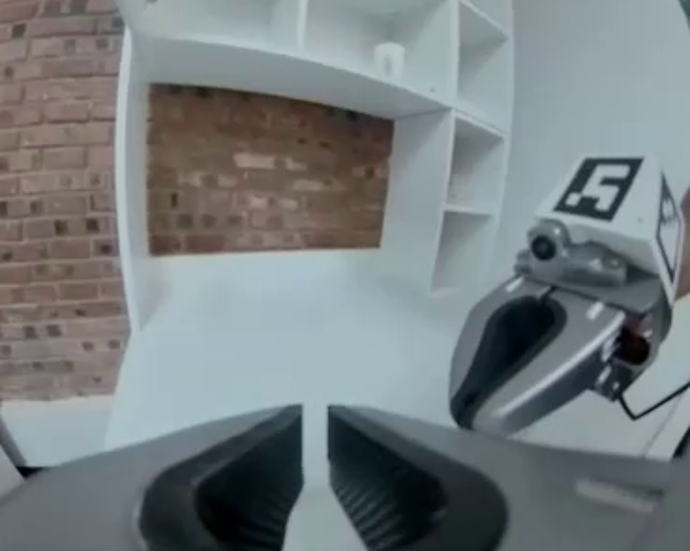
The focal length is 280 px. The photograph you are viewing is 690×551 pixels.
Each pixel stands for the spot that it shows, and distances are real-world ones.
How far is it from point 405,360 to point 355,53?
0.841 m

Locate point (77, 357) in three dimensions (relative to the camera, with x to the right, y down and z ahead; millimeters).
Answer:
(-787, 255, 610)

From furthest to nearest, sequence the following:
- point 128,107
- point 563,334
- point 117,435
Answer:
point 128,107 > point 117,435 > point 563,334

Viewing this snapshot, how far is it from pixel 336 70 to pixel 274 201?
1.387 feet

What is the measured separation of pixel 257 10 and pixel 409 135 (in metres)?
0.548

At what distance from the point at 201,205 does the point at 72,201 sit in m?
0.349

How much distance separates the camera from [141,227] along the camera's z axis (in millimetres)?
510

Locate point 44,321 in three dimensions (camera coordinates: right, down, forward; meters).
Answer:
(-0.833, 0.138, 0.529)

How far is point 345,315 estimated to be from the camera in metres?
0.629

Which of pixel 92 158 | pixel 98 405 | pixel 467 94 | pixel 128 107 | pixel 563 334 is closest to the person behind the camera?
pixel 563 334

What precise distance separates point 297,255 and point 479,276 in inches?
23.98

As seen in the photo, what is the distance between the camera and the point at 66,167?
1.558 feet

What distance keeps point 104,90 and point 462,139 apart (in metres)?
1.092

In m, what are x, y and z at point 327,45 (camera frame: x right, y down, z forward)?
(-0.031, -0.648, 0.666)

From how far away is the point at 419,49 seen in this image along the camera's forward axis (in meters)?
0.680

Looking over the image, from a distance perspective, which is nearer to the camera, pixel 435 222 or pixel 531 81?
pixel 435 222

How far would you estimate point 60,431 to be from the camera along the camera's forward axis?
54.1cm

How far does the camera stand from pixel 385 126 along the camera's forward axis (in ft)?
3.047

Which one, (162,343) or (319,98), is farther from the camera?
(319,98)

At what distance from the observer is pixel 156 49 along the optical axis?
340 millimetres

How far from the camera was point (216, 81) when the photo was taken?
1.728 ft

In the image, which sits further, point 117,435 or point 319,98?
point 319,98

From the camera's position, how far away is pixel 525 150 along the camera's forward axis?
105.9cm
